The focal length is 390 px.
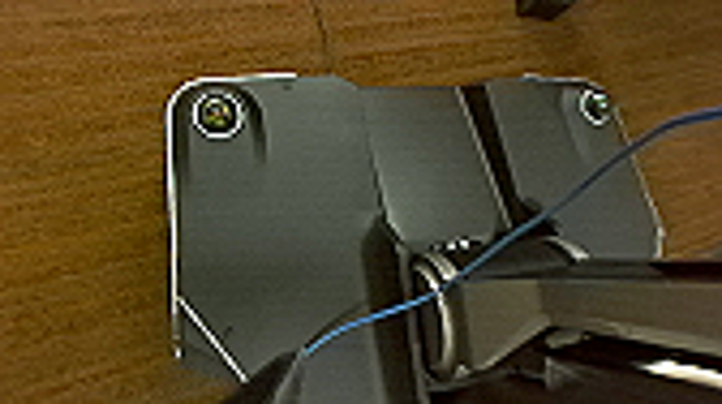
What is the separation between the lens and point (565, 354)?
0.972 feet

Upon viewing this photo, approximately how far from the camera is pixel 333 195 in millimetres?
442

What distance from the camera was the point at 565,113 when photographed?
1.895 feet

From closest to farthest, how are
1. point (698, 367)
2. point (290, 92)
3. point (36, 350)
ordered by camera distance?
point (698, 367), point (290, 92), point (36, 350)

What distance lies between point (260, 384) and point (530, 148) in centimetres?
53.2

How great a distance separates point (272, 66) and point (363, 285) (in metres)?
0.52

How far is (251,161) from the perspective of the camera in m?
0.43

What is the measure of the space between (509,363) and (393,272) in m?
0.14

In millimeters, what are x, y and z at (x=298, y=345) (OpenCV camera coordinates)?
(-61, 142, 386)

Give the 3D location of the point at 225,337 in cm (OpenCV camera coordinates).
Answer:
(-13.1, 13.1, 37.8)

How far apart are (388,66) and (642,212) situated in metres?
0.52

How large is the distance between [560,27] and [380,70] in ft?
1.53

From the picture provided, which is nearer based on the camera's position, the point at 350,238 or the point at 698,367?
the point at 698,367

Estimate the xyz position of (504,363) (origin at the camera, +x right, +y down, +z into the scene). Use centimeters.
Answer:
(12.8, 14.3, 34.7)

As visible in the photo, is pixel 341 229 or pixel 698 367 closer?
pixel 698 367

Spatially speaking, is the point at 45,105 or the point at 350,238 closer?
the point at 350,238

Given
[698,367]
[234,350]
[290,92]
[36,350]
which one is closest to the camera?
[698,367]

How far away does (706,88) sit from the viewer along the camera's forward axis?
1.00 metres

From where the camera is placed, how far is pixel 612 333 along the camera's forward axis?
0.23 meters

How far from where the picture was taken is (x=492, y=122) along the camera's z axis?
0.54 m

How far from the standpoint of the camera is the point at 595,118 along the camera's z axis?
1.903 feet

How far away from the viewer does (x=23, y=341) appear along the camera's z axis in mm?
566

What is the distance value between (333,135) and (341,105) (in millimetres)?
43
